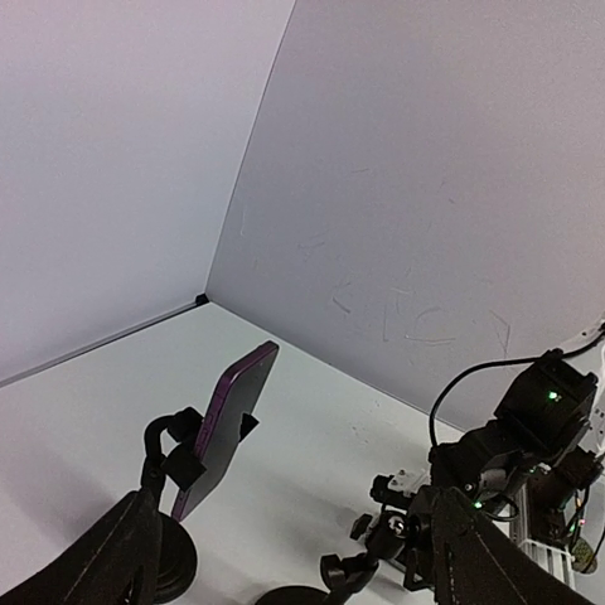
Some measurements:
- How close are the fingertips to the purple phone, distance-wise? Report lengths in centimetres. Number only.
= 17.7
